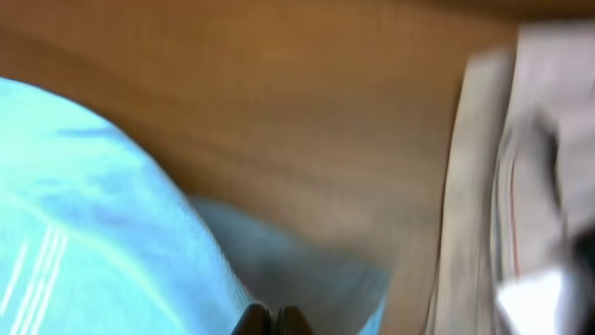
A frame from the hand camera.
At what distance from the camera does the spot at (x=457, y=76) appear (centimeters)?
The range from the camera to the spot at (x=457, y=76) is 30.2 centimeters.
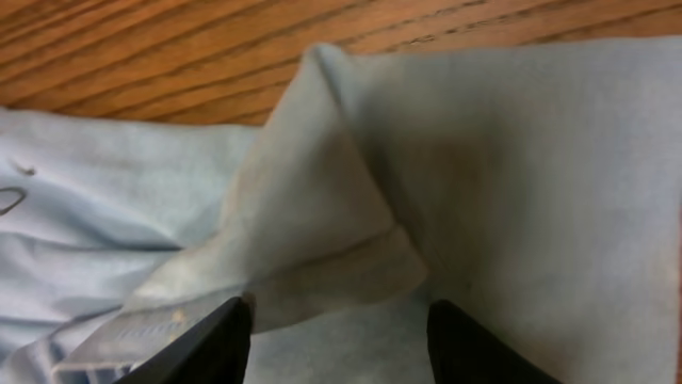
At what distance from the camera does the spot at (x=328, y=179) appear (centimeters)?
The range from the camera to the spot at (x=328, y=179) is 10.9 centimeters.
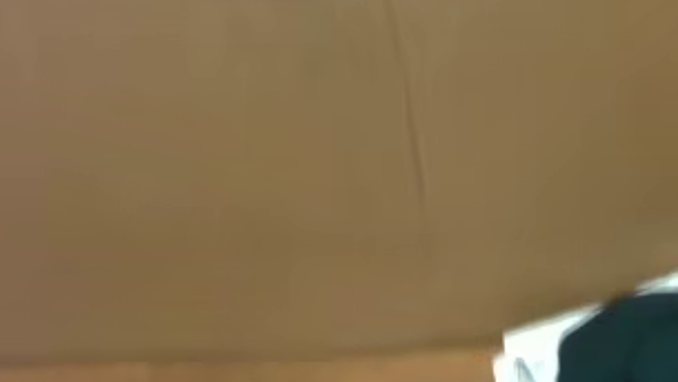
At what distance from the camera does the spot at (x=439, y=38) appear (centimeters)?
The range from the camera to the spot at (x=439, y=38) is 66.3 centimeters.
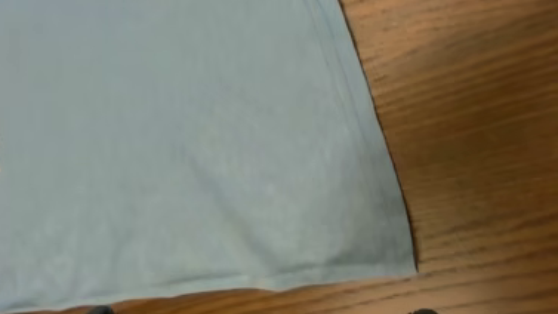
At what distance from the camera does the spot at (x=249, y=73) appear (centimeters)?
The range from the camera to the spot at (x=249, y=73) is 25.7 centimeters.
